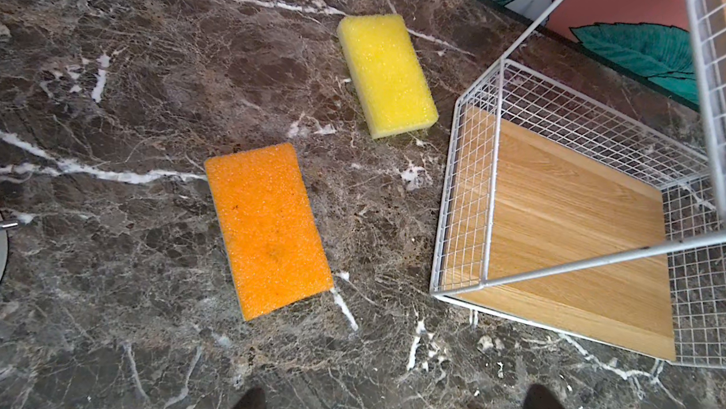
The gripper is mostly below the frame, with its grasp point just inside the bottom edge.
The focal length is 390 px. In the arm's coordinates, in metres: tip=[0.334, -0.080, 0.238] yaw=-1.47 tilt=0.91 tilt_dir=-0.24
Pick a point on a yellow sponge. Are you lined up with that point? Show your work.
Yellow sponge: pixel (394, 93)
Going straight down, the gripper lands at: (276, 366)
Error right in the picture ≈ 0.083 m
Error up in the picture ≈ 0.227 m
Picture right, in the arm's axes = (cos(yaw), sin(yaw)) = (cos(-1.47), sin(-1.47)) = (0.101, -0.995)
Picture up, in the arm's axes = (-sin(yaw), cos(yaw)) = (0.995, 0.101)
Move = error right × picture right + error up × picture up = 0.083 × (0.101, -0.995) + 0.227 × (0.995, 0.101) = (0.234, -0.060) m
New position = tip + move = (0.334, -0.080) + (0.234, -0.060) = (0.568, -0.140) m
Distance to move = √(0.234² + (-0.060)²) = 0.242 m
Lined up (within 0.02 m)? 0.242 ≥ 0.02, so no
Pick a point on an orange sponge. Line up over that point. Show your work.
Orange sponge: pixel (260, 194)
Going straight down, the gripper lands at: (276, 366)
Error right in the picture ≈ -0.027 m
Error up in the picture ≈ 0.116 m
Picture right, in the arm's axes = (cos(yaw), sin(yaw)) = (cos(-1.47), sin(-1.47)) = (0.101, -0.995)
Picture up, in the arm's axes = (-sin(yaw), cos(yaw)) = (0.995, 0.101)
Move = error right × picture right + error up × picture up = -0.027 × (0.101, -0.995) + 0.116 × (0.995, 0.101) = (0.113, 0.039) m
New position = tip + move = (0.334, -0.080) + (0.113, 0.039) = (0.447, -0.041) m
Distance to move = √(0.113² + 0.039²) = 0.120 m
Lined up to begin with (within 0.02 m)? 0.120 ≥ 0.02, so no
